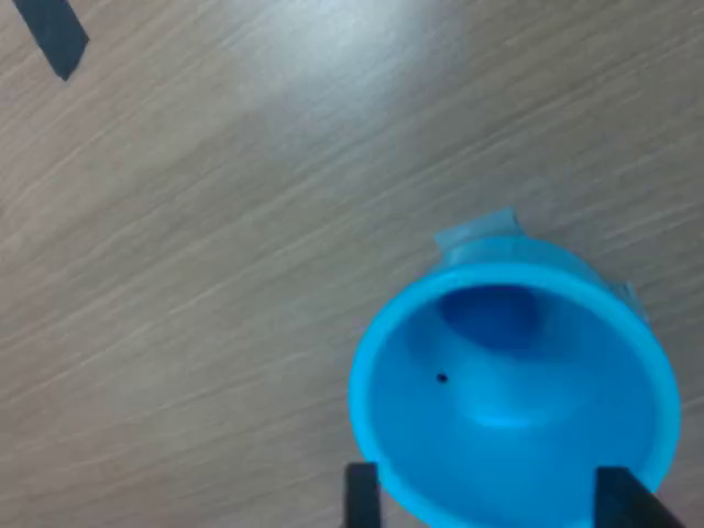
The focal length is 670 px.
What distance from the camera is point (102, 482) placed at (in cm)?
35.9

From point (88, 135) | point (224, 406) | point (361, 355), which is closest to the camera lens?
point (361, 355)

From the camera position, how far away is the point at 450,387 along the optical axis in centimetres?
28.4

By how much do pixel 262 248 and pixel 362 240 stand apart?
1.81 inches

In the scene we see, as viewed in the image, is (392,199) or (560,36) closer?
(560,36)

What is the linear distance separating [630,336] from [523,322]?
79 millimetres

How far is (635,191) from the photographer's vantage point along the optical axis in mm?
252

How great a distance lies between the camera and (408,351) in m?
0.265

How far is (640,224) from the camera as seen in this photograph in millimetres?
255

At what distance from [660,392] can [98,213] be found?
245 millimetres

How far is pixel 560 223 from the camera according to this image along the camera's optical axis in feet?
0.861

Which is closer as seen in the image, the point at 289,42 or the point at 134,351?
the point at 289,42

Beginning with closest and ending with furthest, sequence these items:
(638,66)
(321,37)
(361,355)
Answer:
(361,355), (638,66), (321,37)

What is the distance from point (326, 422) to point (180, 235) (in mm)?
109

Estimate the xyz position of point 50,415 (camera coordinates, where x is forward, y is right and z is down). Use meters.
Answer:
(0.355, -0.157, 0.078)

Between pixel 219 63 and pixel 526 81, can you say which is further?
pixel 219 63

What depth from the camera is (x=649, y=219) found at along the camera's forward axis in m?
0.254

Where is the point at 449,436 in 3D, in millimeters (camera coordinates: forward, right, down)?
(266, 39, 67)

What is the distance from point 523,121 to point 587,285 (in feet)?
0.286

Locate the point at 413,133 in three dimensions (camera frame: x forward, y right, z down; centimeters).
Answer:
(26.7, 2.5, -5.3)

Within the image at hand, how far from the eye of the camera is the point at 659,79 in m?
0.240

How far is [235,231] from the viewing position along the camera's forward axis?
11.74 inches

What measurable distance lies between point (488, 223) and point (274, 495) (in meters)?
0.172
